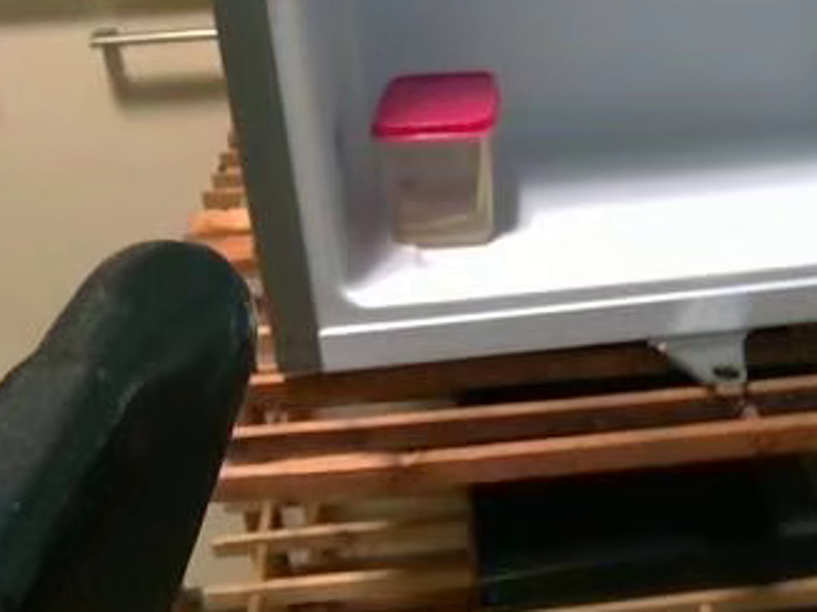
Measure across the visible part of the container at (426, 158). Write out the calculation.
Physical size ~ 5.4 cm
Edges: (383, 158), (493, 158)
Size in pixels = 493 - 383 = 110 px
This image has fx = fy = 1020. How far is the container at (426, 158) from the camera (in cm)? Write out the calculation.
Depth = focal length * physical size / size in pixels = 1020 * 5.4 / 110 = 50.1 cm
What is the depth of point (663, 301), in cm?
48.1
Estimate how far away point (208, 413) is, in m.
0.090
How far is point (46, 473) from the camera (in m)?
0.064
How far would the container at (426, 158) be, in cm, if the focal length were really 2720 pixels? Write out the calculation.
Depth = focal length * physical size / size in pixels = 2720 * 5.4 / 110 = 133.5 cm
